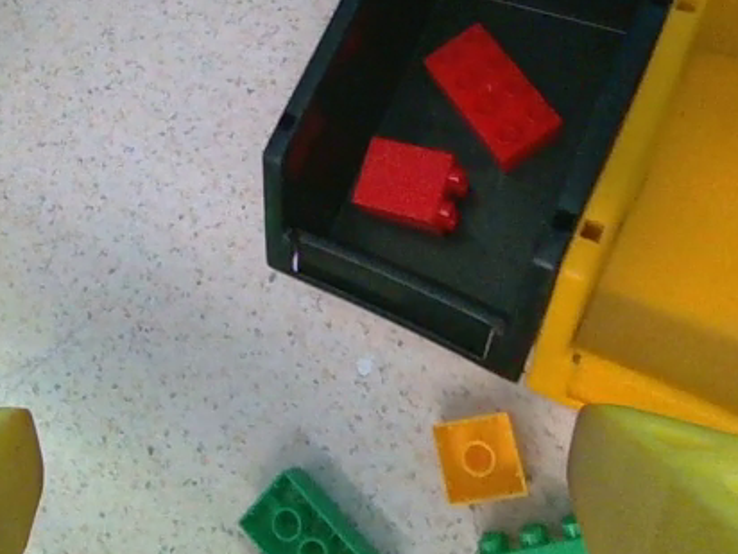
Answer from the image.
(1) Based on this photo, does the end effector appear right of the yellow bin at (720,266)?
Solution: no
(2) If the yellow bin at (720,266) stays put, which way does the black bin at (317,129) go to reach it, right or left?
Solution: right
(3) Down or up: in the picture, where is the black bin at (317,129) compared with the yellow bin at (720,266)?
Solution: up
